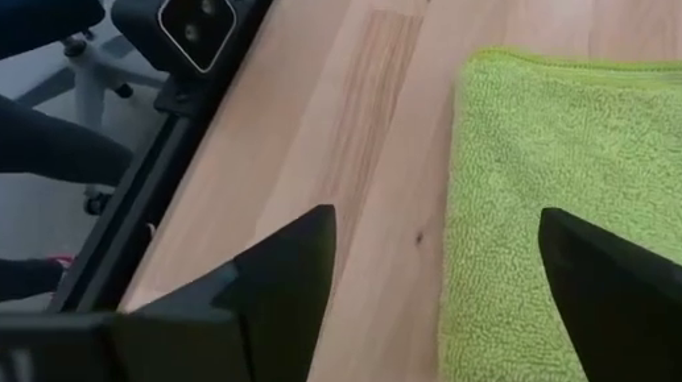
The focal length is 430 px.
- axial distance tip to the green towel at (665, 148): 9.4cm
- left or right from the fingertips to the green towel: right
